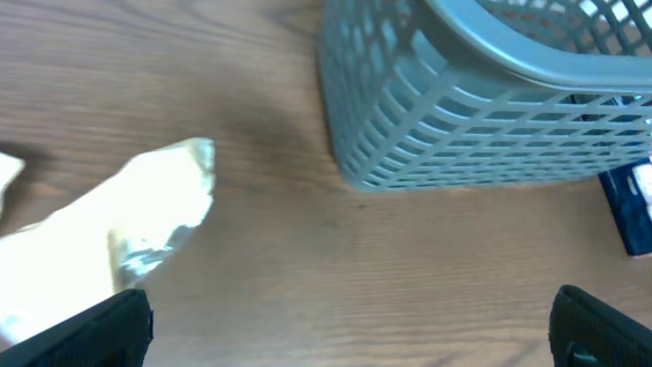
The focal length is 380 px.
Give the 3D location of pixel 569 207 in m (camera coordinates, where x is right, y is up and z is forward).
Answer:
(0.329, -0.032, 0.501)

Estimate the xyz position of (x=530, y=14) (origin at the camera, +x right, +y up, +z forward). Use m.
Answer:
(0.271, 0.225, 0.490)

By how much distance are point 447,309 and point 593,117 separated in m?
0.232

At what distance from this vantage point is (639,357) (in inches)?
2.61

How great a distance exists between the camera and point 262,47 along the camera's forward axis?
1.518ft

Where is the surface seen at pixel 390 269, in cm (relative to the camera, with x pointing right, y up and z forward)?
(6.8, -9.1, 39.8)

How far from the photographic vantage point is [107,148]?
0.366 m

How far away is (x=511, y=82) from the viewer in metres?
0.195

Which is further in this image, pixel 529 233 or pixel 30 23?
pixel 529 233

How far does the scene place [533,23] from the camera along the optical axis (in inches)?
19.41

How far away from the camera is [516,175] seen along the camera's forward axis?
0.410 meters

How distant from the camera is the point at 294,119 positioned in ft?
1.431

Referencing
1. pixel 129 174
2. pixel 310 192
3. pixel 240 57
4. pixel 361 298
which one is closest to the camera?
pixel 129 174

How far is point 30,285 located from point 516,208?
0.502 m

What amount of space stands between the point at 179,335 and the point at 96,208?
0.127m

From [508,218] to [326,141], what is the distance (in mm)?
248

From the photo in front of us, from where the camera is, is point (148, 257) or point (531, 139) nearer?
point (531, 139)

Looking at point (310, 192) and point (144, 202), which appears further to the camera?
point (310, 192)

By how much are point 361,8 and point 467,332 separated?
0.335 m

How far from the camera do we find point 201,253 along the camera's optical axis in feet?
1.160

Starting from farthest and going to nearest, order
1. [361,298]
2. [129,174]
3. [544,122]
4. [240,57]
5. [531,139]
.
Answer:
[240,57] → [361,298] → [129,174] → [531,139] → [544,122]

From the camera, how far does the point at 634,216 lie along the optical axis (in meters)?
0.485

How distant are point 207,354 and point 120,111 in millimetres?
255
